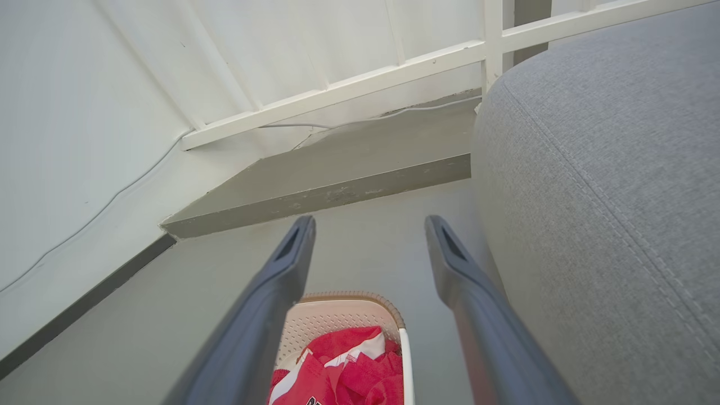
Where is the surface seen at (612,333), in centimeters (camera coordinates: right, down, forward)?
(13.7, 7.2, 14.3)

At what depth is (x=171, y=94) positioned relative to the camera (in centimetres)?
70.9

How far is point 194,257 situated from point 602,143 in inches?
35.58

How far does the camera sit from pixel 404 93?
0.85 metres

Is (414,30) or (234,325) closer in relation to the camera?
(234,325)

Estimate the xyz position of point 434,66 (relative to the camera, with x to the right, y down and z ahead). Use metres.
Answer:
(0.168, -0.306, 0.618)

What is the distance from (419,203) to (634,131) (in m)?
0.48

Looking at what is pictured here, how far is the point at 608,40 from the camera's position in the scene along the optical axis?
0.838ft

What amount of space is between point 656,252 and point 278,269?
185 mm

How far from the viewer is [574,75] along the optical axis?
245mm

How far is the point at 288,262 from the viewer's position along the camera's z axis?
0.274ft

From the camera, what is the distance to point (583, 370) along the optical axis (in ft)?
0.54

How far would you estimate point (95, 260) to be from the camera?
29.38 inches

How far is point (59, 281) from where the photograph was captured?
708 millimetres

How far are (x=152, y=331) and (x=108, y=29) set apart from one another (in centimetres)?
71.4

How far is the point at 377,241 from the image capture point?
610 millimetres

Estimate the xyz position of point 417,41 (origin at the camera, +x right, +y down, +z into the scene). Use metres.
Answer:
(0.168, -0.466, 0.792)

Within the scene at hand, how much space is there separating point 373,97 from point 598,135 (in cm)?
74.1

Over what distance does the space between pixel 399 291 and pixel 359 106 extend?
1.996ft

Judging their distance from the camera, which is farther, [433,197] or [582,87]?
[433,197]

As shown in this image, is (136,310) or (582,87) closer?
(582,87)

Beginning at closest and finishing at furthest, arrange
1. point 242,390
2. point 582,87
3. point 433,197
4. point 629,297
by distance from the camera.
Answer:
point 242,390
point 629,297
point 582,87
point 433,197

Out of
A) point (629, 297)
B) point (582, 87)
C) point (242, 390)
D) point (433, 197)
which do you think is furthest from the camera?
point (433, 197)
